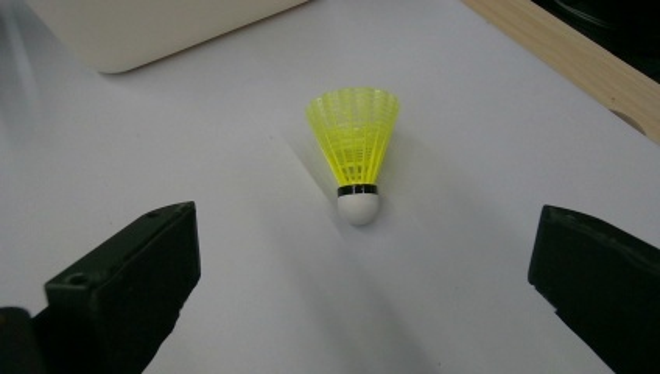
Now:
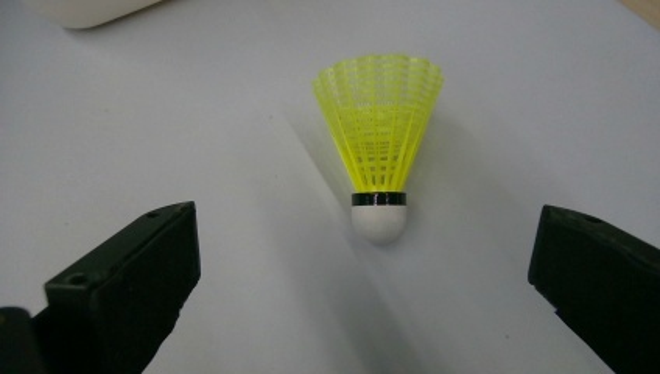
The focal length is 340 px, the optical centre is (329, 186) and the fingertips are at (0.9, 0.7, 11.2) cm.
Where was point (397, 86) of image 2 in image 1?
[367, 109]
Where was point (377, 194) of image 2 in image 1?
[355, 185]
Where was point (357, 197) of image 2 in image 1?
[341, 190]
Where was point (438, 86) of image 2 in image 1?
[396, 109]
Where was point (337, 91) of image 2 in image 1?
[324, 113]
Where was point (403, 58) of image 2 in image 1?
[370, 90]
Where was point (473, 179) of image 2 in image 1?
[429, 178]
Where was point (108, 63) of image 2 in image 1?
[137, 99]
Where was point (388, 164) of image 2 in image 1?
[363, 164]
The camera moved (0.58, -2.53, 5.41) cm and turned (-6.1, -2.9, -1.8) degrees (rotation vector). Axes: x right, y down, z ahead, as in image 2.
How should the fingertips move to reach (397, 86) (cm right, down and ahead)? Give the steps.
Match in image 1: (367, 109)
Lens distortion: small, but there's too little parallax to triangulate reliably
Depth: about 14.6 cm
Right of the camera = (x - centre x) * depth / focal length = (397 - 329) * 14.6 / 340 = 2.9 cm
Down from the camera = (y - centre y) * depth / focal length = (86 - 186) * 14.6 / 340 = -4.3 cm
Offset = (right, down, depth) - fingertips = (2.9, -4.3, 14.6) - (0.9, 0.7, 11.2) = (2.0, -5.0, 3.4) cm
Between the fingers? no
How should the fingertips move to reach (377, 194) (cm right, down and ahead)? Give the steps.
Match in image 1: (355, 185)
Lens distortion: small
Corrected for the turn = (355, 185) rotated by (6.1, 2.9, 1.8) degrees = (373, 150)
Disparity in y = 150 - 194 = -44 px
Pixels from centre = 150 - 186 = -36 px
Depth = (focal length * move down - pixels from centre * move ahead) / disparity = (340 * (-2.53) - (-36) * 5.41) / (-44) = (-860.2 - (-194.76)) / (-44) = -665.44 / (-44) = 15.1 cm
Right of the camera = (x - centre x) * depth / focal length = (377 - 329) * 15.1 / 340 = 2.1 cm
Down from the camera = (y - centre y) * depth / focal length = (194 - 186) * 15.1 / 340 = 0.4 cm
Offset = (right, down, depth) - fingertips = (2.1, 0.4, 15.1) - (0.9, 0.7, 11.2) = (1.2, -0.3, 3.9) cm
Between the fingers? no
